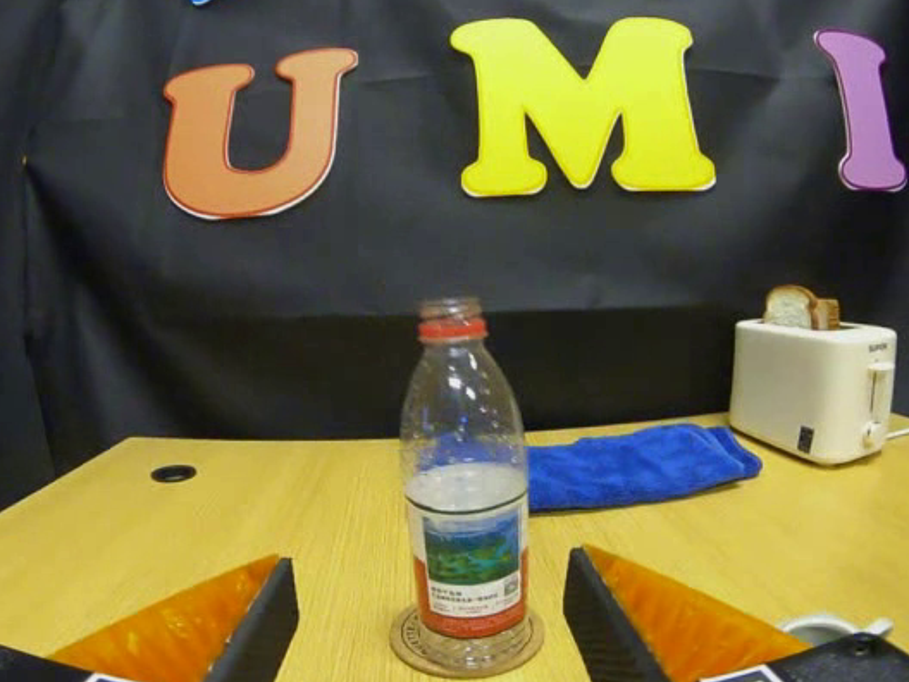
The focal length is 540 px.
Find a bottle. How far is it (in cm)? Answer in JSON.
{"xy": [467, 508], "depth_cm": 23.5}
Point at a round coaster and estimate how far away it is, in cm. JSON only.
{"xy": [407, 629], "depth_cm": 28.0}
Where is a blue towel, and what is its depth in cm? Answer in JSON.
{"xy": [651, 465], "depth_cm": 47.2}
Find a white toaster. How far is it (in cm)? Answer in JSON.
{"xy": [811, 374], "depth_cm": 46.7}
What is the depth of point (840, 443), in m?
0.439
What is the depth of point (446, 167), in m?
0.652
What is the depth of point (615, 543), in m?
0.379
